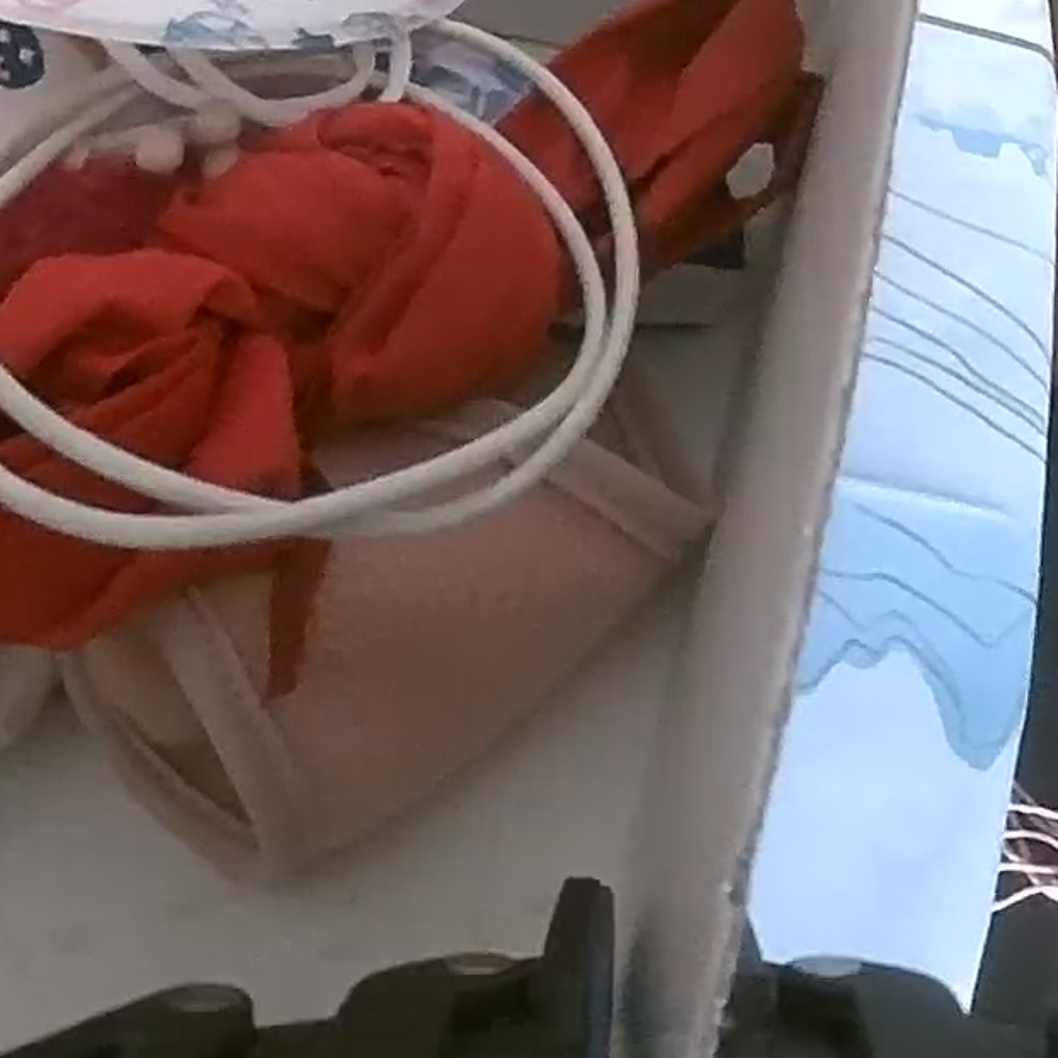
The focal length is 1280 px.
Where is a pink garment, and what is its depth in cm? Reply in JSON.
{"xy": [441, 637], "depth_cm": 18.5}
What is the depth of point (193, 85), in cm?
15.9
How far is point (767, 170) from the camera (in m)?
0.221
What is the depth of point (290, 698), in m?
0.173
